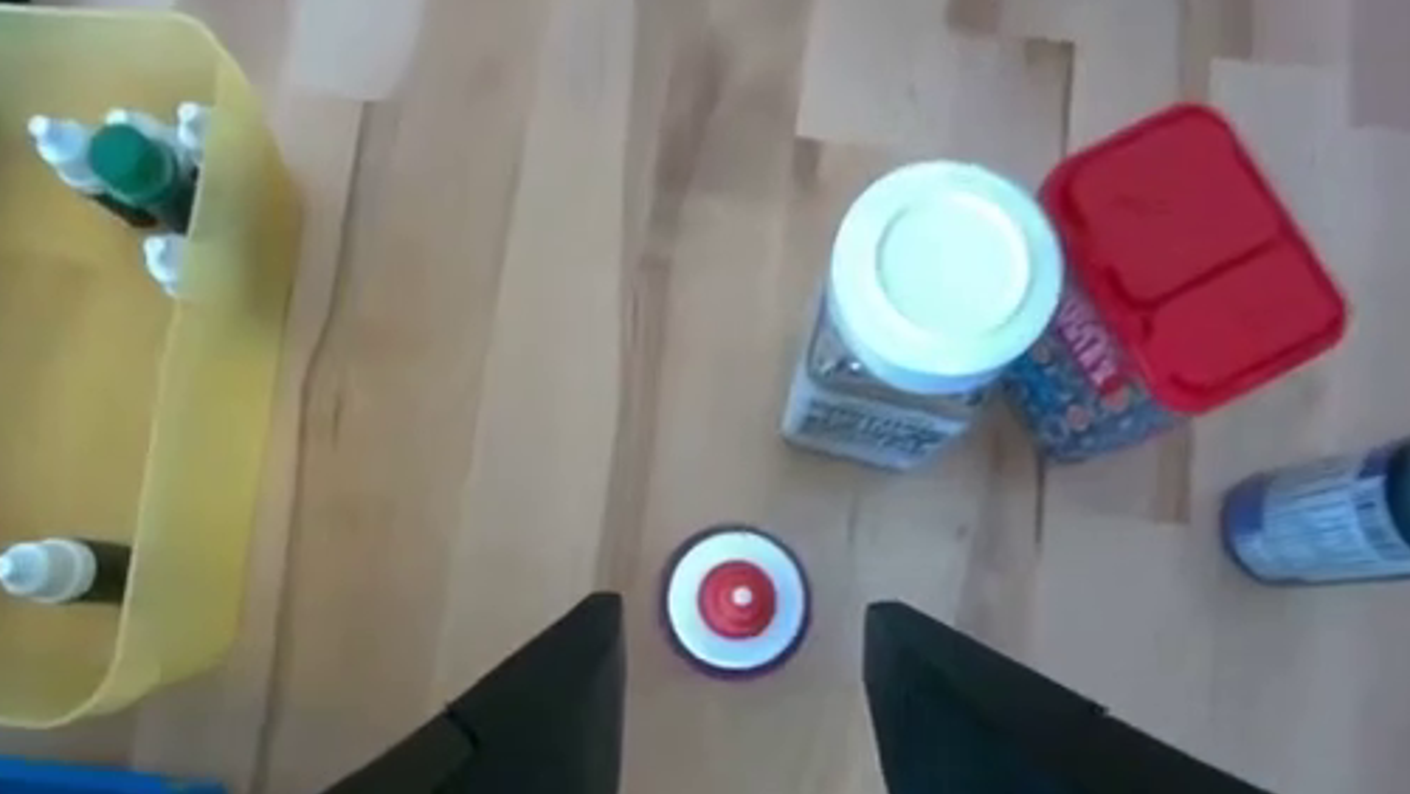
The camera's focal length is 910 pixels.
**Question:** Is the white lid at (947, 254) wider than 6.1 centimetres in width?
**Answer:** Nope.

**Question:** If the red-lidded tin at (1203, 299) were picked up and set down at the white lid, which way would it have moved across the image: left or right?
**Answer:** Left.

